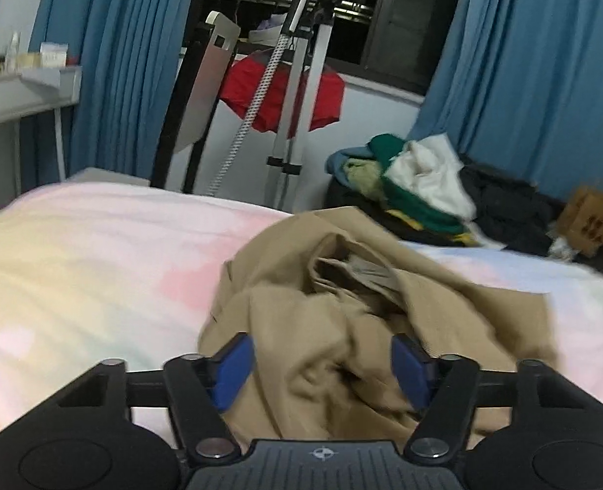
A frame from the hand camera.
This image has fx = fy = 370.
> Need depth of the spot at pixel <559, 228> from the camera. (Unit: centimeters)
About 138.1 centimeters
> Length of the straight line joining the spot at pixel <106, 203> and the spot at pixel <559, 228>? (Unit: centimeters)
About 172.2 centimeters
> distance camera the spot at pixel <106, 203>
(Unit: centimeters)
About 34.6 centimeters
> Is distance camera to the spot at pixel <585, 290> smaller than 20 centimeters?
No
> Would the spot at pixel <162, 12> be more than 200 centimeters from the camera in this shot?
No
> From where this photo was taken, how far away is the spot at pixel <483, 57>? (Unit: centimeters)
About 122.2 centimeters
